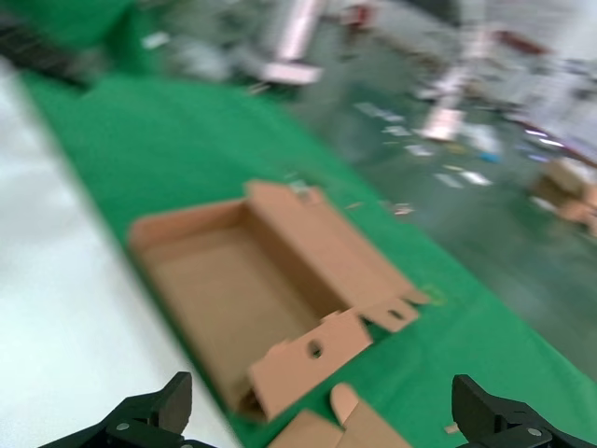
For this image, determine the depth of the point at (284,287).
roughly 52.4 cm
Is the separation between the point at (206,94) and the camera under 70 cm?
no
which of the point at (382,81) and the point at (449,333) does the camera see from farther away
the point at (382,81)
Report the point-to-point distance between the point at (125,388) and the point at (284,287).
roughly 24.6 cm
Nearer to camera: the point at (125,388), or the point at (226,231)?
the point at (125,388)
